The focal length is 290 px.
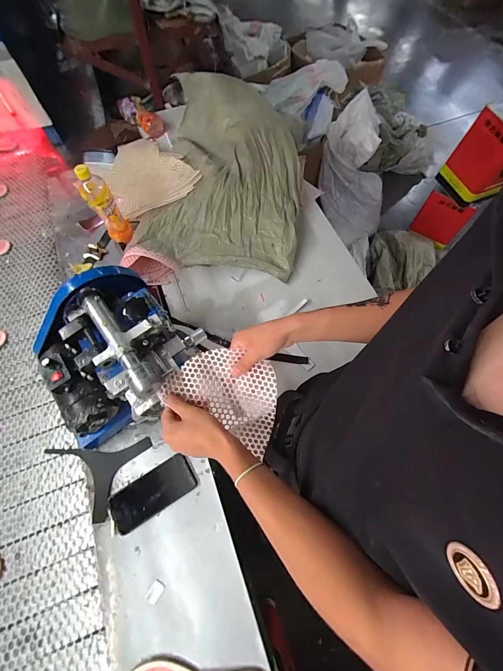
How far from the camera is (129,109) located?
3.250 ft

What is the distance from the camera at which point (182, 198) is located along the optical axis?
33.45 inches

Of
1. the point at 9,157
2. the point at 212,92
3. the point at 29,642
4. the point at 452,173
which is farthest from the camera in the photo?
the point at 452,173

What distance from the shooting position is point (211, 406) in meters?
0.47

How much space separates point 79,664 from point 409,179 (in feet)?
8.30

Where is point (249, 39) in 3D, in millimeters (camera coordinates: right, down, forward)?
(-11, -1643, 1607)

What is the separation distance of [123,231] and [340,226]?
44.55 inches

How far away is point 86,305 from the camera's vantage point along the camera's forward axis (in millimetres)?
489

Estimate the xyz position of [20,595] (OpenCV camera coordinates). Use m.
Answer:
(-0.434, 0.489, 0.544)

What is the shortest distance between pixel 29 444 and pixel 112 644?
41.7cm

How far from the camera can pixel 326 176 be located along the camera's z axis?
1.54m

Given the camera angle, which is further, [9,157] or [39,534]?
[9,157]

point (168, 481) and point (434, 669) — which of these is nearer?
point (434, 669)

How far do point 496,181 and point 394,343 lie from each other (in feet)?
5.16

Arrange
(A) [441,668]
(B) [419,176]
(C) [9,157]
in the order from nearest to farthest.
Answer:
(A) [441,668] < (C) [9,157] < (B) [419,176]

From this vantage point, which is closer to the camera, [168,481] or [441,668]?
[441,668]

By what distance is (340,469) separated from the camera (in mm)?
286

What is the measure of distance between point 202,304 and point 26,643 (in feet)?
2.40

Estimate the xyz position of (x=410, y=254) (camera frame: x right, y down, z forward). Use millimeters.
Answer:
(796, -405, 1449)

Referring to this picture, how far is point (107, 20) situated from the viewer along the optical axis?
850 millimetres

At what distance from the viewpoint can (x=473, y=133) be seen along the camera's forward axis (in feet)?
4.01

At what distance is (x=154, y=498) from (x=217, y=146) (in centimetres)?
97.2

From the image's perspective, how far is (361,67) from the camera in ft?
5.38
